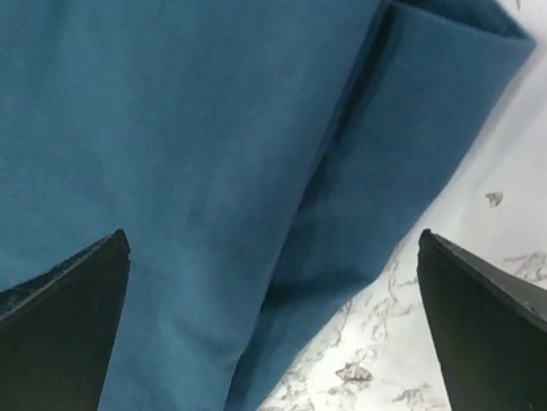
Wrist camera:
I need to know: is the spot at pixel (x=407, y=206) over 120 mm from the camera? Yes or no? -> Yes
I need to know: is the spot at pixel (x=122, y=7) over 81 mm from the camera? Yes or no? -> Yes
I need to know: is the spot at pixel (x=352, y=380) over 400 mm from the camera? Yes or no? -> No
I need to know: is the spot at pixel (x=198, y=309) over 70 mm from the camera? Yes or no? -> Yes
I need to know: is the spot at pixel (x=491, y=80) over 280 mm from the camera? Yes or no? -> No
